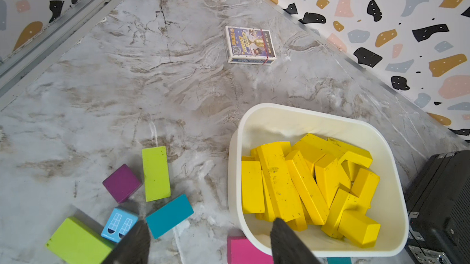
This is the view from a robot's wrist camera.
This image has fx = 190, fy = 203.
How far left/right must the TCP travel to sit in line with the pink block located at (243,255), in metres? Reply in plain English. The lateral shift required before the jaws line up with the pink block located at (243,255) is 0.040 metres to the right.
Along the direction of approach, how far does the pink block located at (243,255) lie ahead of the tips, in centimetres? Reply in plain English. The fingertips would come level with the pink block located at (243,255) after a forward move of 7.8 centimetres.
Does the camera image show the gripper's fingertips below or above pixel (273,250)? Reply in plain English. In the camera image, the gripper's fingertips are above pixel (273,250).
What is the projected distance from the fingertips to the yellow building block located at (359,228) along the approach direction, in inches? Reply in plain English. Only counting the approach direction, the yellow building block located at (359,228) is forward of the fingertip plane by 3.6 inches.
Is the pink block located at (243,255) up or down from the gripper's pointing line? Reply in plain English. In the gripper frame, the vertical direction toward the pink block located at (243,255) is down.
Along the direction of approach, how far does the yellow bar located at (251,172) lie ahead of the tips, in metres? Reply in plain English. Along the gripper's pointing direction, the yellow bar located at (251,172) lies ahead of the fingertips by 0.131 metres.
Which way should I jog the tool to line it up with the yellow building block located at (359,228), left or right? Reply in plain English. From the hand's current position, the yellow building block located at (359,228) is to the right.
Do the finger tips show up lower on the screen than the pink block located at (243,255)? No.
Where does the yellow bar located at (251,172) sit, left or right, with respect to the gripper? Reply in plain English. To center on the yellow bar located at (251,172), the arm must translate right.
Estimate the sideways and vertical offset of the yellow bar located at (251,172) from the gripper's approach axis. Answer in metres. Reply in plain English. The alignment correction needed for the yellow bar located at (251,172) in the tool frame is 0.052 metres to the right and 0.082 metres down.
